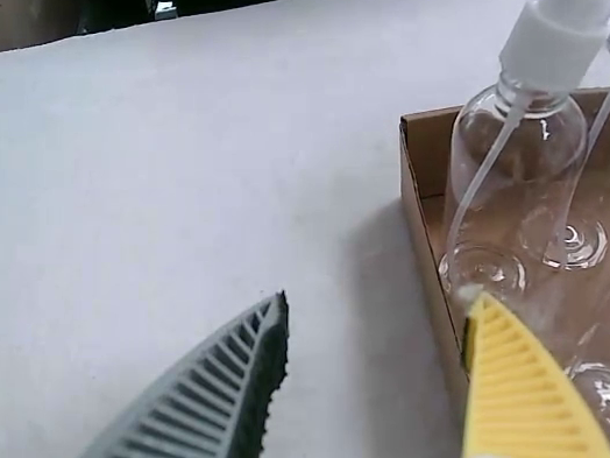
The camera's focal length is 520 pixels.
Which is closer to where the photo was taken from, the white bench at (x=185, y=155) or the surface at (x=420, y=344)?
The surface at (x=420, y=344)

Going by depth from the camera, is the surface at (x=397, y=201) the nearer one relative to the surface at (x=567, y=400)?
No

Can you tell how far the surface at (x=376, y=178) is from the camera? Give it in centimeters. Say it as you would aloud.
Twenty-eight centimetres

